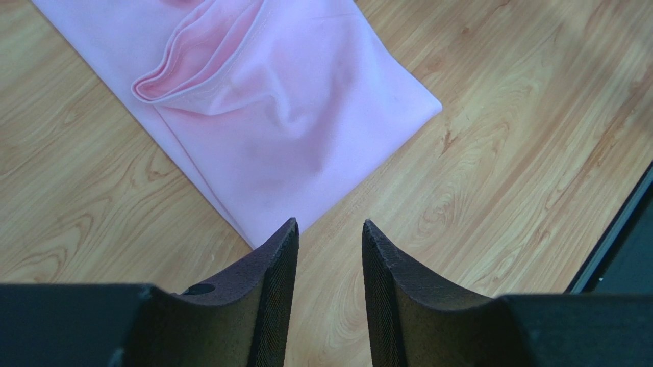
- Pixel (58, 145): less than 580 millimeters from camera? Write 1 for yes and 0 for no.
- 1
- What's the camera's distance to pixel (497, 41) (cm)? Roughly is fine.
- 33 centimeters
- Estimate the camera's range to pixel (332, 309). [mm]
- 288 millimeters
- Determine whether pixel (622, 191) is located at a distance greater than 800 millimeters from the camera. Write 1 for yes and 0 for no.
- 0
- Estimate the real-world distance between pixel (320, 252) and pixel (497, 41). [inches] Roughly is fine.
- 11 inches
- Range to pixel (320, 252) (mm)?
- 286 millimeters
